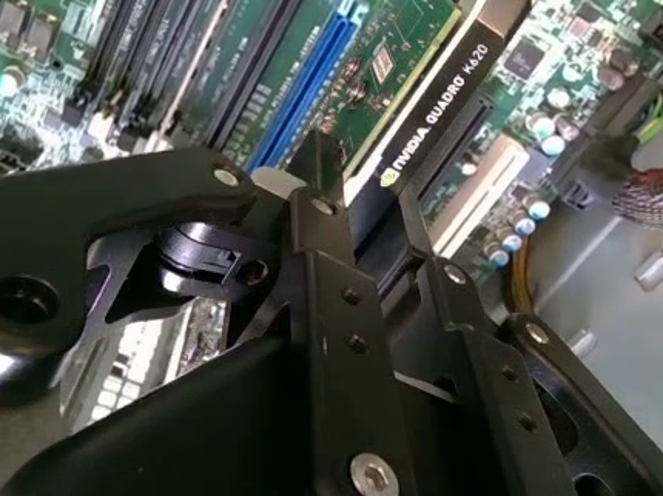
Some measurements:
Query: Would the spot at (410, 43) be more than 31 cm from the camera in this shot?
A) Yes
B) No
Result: B
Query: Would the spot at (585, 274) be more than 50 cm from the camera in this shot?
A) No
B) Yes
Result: A
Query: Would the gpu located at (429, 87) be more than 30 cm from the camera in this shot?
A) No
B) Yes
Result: A
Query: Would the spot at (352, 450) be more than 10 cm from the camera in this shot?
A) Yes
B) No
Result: B
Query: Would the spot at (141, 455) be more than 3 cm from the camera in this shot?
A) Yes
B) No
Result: A
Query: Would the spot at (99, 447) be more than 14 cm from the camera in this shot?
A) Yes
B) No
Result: B
